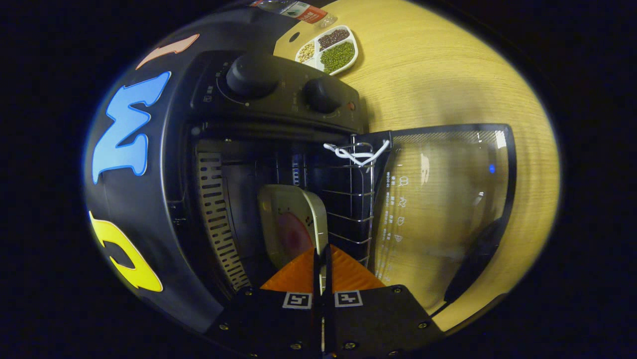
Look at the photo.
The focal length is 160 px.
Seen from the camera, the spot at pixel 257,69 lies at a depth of 0.069 m.
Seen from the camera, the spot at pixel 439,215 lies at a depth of 0.132 m.
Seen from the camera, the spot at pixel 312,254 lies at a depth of 0.125 m.
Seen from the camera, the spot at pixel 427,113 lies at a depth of 0.129 m.
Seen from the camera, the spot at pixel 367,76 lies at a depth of 0.166 m.
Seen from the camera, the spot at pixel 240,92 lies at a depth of 0.072 m.
